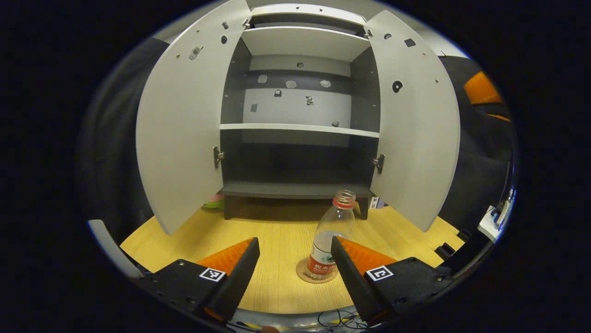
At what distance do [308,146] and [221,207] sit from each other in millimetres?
453

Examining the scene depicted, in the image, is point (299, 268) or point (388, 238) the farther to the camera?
point (388, 238)

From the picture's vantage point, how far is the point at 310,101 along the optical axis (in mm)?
601

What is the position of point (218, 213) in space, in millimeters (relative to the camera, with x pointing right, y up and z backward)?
(-268, -178, -444)

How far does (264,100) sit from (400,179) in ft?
2.007

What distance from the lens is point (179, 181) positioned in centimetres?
20.0

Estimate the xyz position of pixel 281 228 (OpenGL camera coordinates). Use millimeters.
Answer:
(-40, -203, -409)

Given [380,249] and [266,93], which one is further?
[266,93]

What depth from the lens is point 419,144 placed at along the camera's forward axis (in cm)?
22.2

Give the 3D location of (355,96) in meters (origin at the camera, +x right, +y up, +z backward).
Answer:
(0.272, 0.370, -0.553)

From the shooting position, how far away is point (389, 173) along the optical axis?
13.08 inches

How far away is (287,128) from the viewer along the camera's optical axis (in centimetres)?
35.7

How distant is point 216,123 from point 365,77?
559 millimetres

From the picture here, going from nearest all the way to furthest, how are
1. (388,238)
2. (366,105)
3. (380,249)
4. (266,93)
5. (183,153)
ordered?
(183,153) → (380,249) → (388,238) → (366,105) → (266,93)

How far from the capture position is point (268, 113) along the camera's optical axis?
0.602 meters

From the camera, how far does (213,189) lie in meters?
0.333

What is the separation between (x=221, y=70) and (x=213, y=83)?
60 millimetres

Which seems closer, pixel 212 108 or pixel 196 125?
pixel 196 125

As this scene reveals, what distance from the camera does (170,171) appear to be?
173mm

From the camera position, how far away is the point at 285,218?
46.4cm

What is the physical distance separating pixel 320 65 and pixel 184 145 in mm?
698

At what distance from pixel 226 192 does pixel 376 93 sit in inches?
23.35

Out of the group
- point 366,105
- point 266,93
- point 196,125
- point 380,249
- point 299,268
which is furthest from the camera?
point 266,93
